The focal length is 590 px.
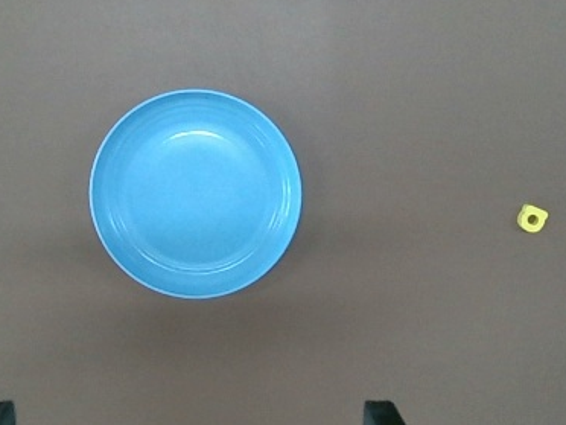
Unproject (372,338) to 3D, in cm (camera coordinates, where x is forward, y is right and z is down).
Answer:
(61.6, 8.9, 12.8)

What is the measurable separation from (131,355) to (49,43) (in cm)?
31.7

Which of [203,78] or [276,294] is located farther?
[276,294]

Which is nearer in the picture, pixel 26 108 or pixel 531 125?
pixel 26 108

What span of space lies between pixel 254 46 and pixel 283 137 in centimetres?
9.3

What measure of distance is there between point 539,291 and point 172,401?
1.282ft

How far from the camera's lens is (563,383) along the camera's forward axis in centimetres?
64.7

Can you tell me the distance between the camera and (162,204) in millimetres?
562

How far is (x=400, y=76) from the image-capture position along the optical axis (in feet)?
1.879

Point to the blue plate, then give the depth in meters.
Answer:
(193, 195), 0.565 meters

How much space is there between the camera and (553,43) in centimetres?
58.3

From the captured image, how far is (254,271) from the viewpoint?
56.6 centimetres

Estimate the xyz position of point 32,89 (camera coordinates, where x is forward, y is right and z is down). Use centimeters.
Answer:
(53.5, -23.8, -11.7)

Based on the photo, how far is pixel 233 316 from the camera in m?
0.596

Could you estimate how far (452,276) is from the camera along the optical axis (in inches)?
24.16

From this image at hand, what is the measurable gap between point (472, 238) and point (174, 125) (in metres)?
0.316

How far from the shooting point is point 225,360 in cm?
60.3
